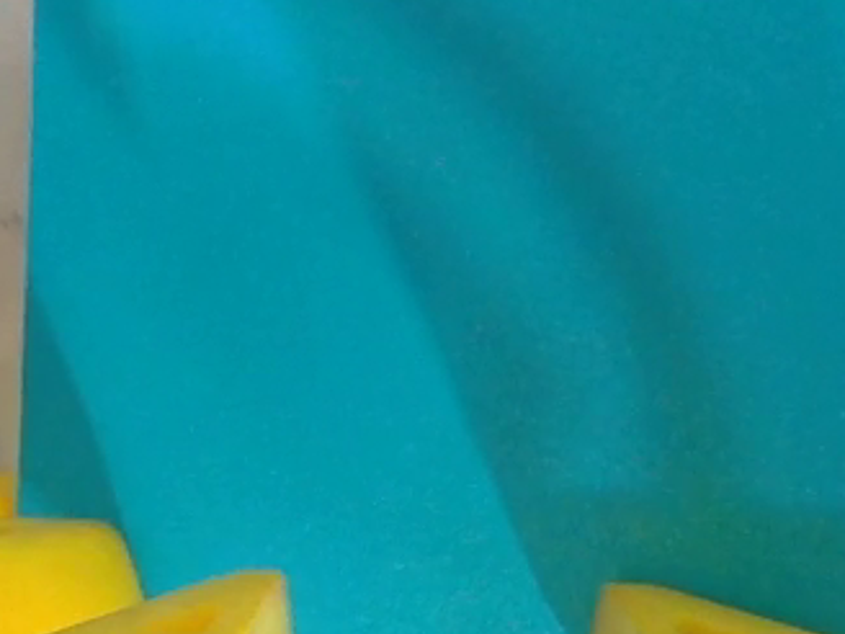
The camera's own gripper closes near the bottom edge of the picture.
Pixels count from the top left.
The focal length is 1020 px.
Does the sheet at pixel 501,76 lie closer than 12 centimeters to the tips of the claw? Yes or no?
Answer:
yes
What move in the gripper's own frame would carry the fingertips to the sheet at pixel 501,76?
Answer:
0.4 centimeters right, 4.7 centimeters up, 1.7 centimeters forward
